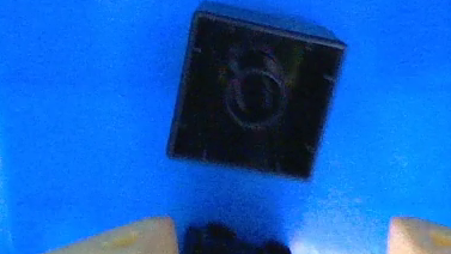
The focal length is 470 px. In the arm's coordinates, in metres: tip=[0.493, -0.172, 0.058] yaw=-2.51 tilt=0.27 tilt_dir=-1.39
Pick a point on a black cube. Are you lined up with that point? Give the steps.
Black cube: pixel (256, 90)
Where the gripper would land: (265, 169)
Gap right in the image: about -0.004 m
Gap up in the image: about 0.028 m
Image right, in the arm's axes = (cos(yaw), sin(yaw)) = (cos(-2.51), sin(-2.51)) = (-0.807, -0.590)
Image up, in the arm's axes = (-sin(yaw), cos(yaw)) = (0.590, -0.807)
Move = gap right * image right + gap up * image up = -0.004 * (-0.807, -0.590) + 0.028 * (0.590, -0.807) = (0.020, -0.020) m
Target = tip + move = (0.493, -0.172) + (0.020, -0.020) = (0.513, -0.192) m
Length of the move = sqrt(0.020^2 + (-0.020)^2) = 0.028 m
Lined up (within 0.02 m)? 0.028 >= 0.02, so no
